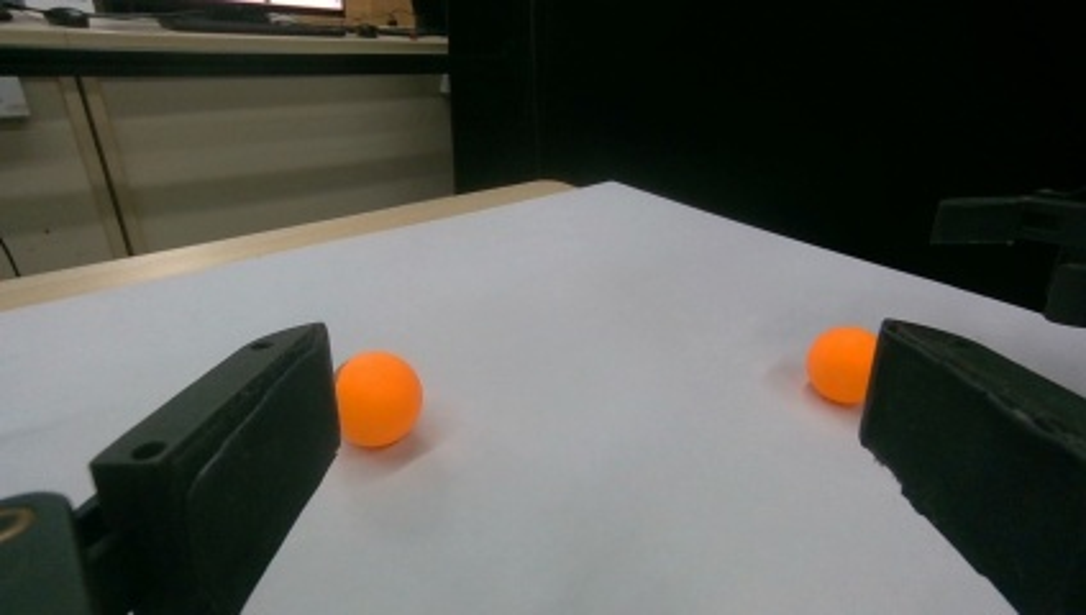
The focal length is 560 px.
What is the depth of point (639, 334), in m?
0.346
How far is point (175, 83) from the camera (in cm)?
123.4
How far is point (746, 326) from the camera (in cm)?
36.5
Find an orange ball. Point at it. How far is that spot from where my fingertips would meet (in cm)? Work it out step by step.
Where the fingertips would meet: at (590, 344), depth ≈ 11.4 cm
Orange ball: at (377, 385), depth ≈ 22.6 cm
Forward = object depth − fingertip depth = 22.6 − 11.4 = 11.2 cm
Right of the fingertips ≈ -7.7 cm
Down from the fingertips ≈ 2.4 cm
Distance = √(forward² + right² + down²) = √(11.2² + (-7.7)² + 2.4²) = 13.8 cm
